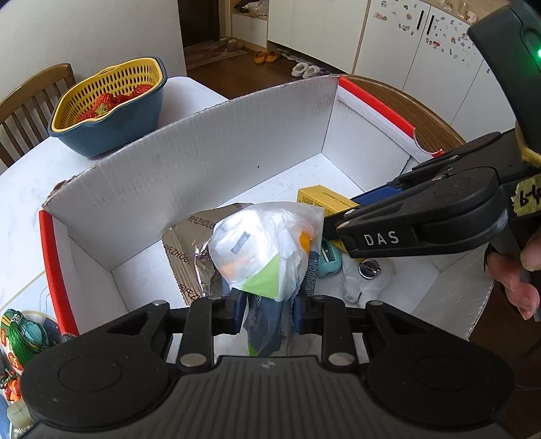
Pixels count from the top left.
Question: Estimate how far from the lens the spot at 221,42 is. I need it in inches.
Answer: 86.5 inches

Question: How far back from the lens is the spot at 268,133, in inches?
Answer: 8.8 inches

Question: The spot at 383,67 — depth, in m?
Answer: 1.374 meters

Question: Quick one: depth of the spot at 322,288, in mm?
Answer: 212 millimeters

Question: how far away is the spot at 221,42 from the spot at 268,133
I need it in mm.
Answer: 2791 millimeters

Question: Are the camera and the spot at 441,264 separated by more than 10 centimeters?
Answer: Yes

